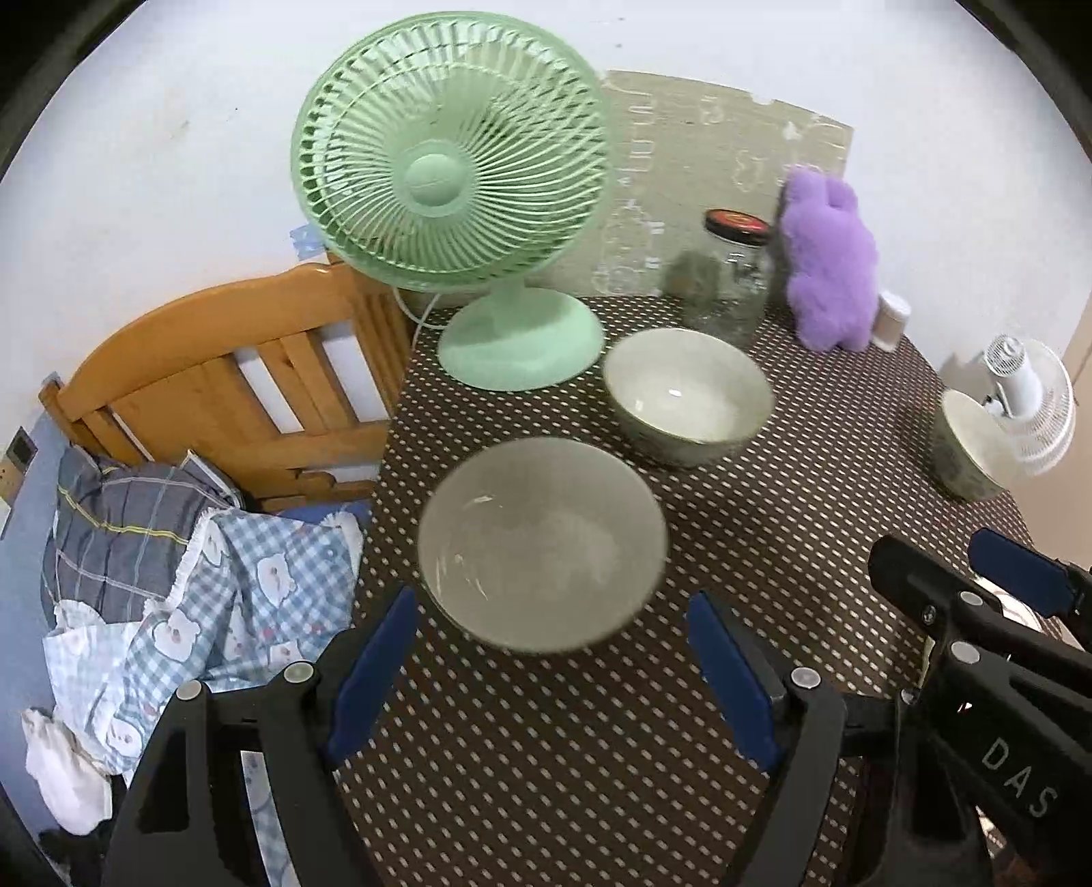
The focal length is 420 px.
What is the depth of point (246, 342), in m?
0.444
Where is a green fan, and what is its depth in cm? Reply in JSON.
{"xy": [452, 152], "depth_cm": 17.6}
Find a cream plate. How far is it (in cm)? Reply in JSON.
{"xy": [544, 540], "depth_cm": 24.5}
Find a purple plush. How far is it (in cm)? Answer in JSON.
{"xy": [828, 241], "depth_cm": 33.5}
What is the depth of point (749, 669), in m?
0.075
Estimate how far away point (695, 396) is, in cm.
32.0
